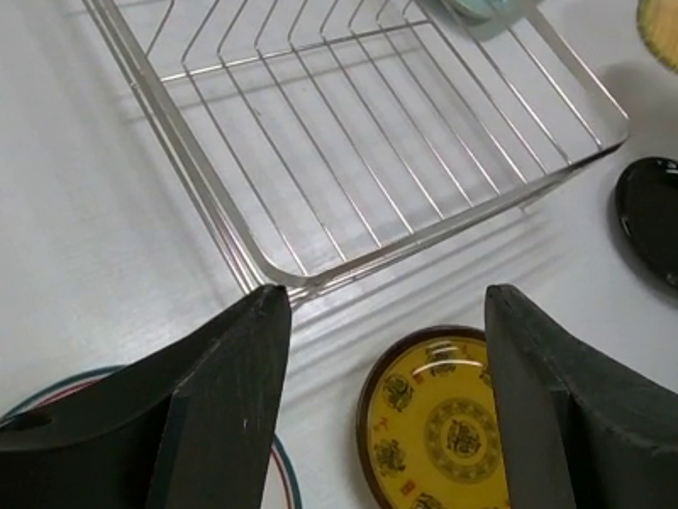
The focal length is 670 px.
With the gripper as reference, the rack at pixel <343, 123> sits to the left.
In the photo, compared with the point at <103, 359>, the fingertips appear higher.
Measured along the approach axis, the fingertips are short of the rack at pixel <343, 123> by 32.5 cm.
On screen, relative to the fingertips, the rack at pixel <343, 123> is higher.
